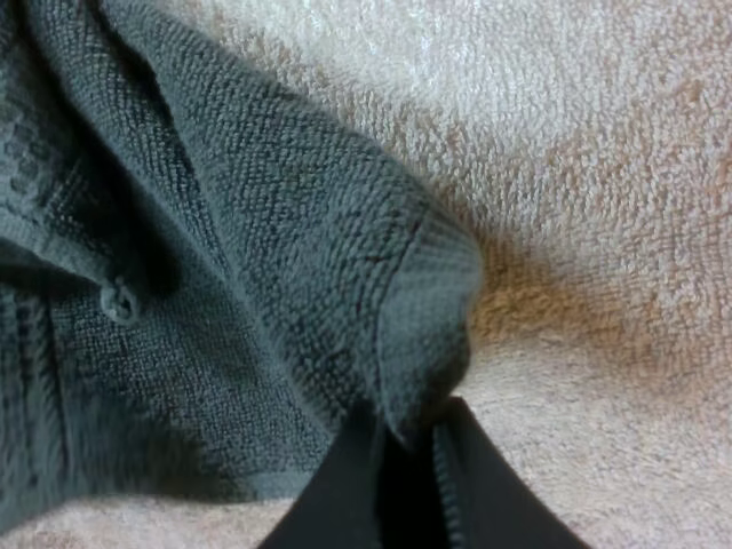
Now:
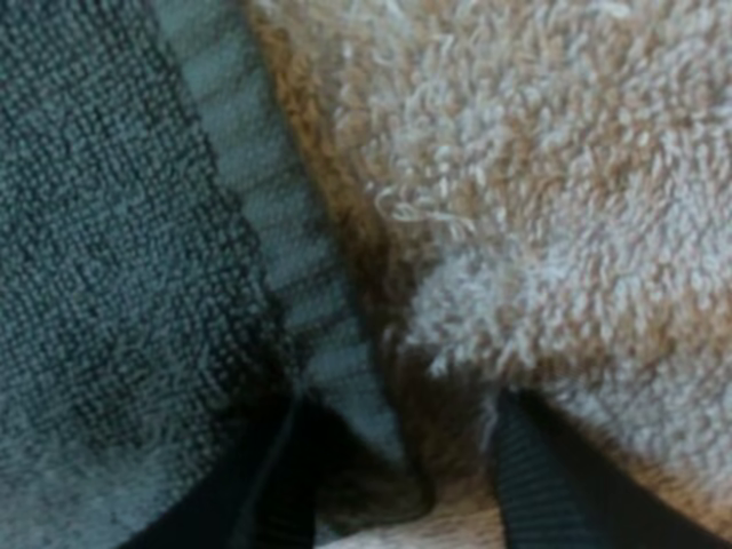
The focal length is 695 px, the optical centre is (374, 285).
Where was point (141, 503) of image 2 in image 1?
out of view
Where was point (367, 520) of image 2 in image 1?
out of view
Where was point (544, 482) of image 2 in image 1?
on the gripper
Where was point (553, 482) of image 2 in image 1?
on the gripper
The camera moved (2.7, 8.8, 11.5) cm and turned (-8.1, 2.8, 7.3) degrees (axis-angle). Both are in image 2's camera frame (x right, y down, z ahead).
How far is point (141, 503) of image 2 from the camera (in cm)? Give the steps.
Same point in image 1: out of view, so can't triangulate
Estimated depth: about 13.4 cm
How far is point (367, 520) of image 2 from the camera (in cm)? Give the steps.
Same point in image 1: out of view, so can't triangulate
Estimated depth: about 13.1 cm
